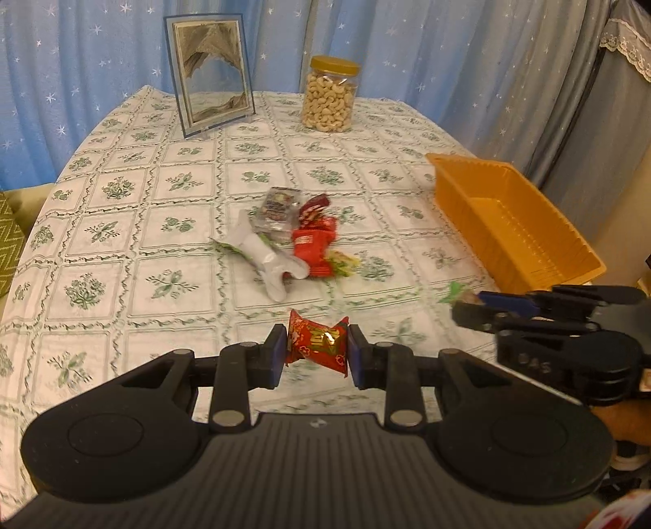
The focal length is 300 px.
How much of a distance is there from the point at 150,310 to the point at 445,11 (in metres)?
1.101

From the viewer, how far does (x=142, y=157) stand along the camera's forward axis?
1.333 ft

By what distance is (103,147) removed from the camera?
420mm

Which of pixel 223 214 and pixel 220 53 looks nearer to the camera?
pixel 223 214

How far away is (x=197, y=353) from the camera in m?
0.226

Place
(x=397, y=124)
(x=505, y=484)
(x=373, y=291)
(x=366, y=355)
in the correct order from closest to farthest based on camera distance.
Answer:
(x=505, y=484) < (x=366, y=355) < (x=373, y=291) < (x=397, y=124)

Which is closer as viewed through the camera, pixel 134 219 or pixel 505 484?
pixel 505 484

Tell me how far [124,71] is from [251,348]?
859 millimetres

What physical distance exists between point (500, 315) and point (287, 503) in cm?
17.6

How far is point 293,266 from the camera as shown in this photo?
272mm

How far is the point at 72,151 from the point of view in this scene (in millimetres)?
662

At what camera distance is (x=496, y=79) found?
789 mm

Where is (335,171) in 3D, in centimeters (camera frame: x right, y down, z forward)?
(2.8, -13.0, 44.7)

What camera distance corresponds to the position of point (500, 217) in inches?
17.54

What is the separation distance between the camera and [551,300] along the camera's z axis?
0.167 metres

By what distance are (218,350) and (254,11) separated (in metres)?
0.780

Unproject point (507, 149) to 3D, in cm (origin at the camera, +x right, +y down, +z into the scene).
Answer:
(88.4, -50.3, 114.5)
